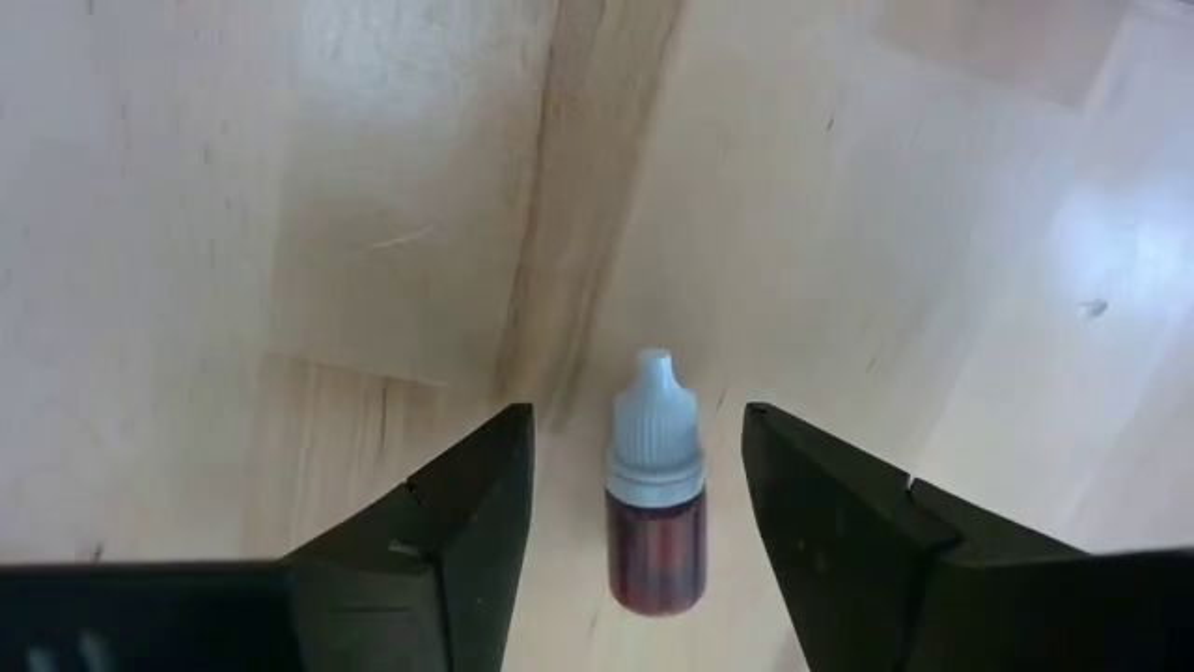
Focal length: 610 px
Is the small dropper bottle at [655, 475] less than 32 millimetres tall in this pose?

Yes.

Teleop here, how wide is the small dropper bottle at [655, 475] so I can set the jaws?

17 millimetres.

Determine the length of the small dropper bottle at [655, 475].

48 millimetres.

